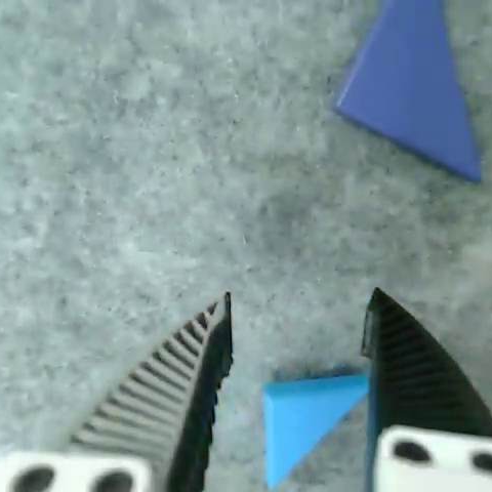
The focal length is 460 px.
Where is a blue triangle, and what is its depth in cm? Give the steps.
Position in the image: (302, 410)
Endpoints: (269, 385), (322, 436)
Span in the image = sqrt((322 - 269)^2 + (436 - 385)^2) = 74 px
Real span ≈ 2.3 cm
Distance = focal length * real span / span in the image = 460 * 2.3 / 74 = 14.3 cm
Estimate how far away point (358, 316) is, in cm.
14.9
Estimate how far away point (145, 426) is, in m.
0.08
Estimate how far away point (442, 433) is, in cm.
7.8
